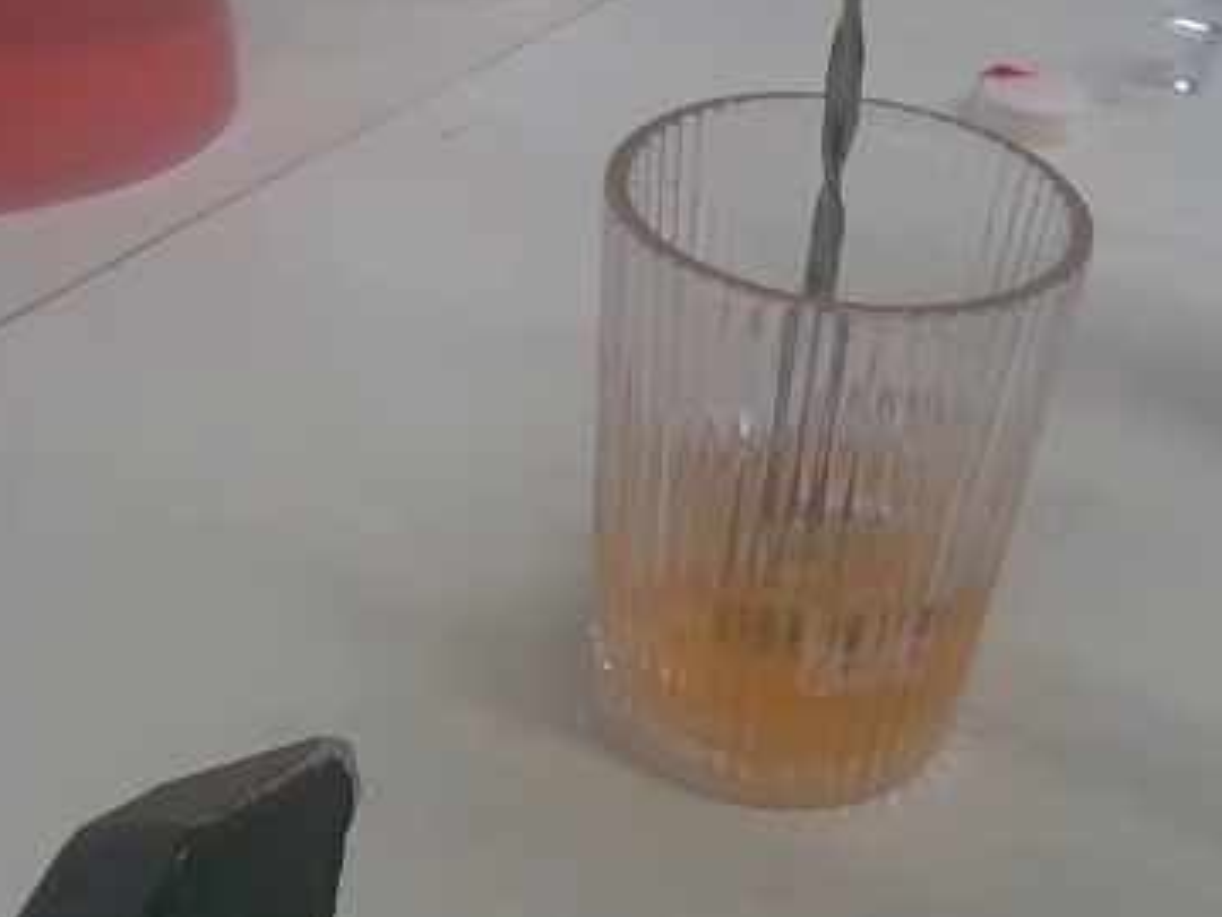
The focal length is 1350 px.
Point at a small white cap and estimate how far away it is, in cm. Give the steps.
Pixel: (1023, 100)
Endpoints: (977, 77), (1078, 127)
Apparent size = sqrt((1078 - 977)^2 + (127 - 77)^2) = 113 px
Real size: about 3.6 cm
Distance = focal length * real size / apparent size = 1350 * 3.6 / 113 = 43.0 cm
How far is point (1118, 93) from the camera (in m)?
0.451
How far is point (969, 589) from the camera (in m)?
0.198
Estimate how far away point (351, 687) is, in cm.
23.2
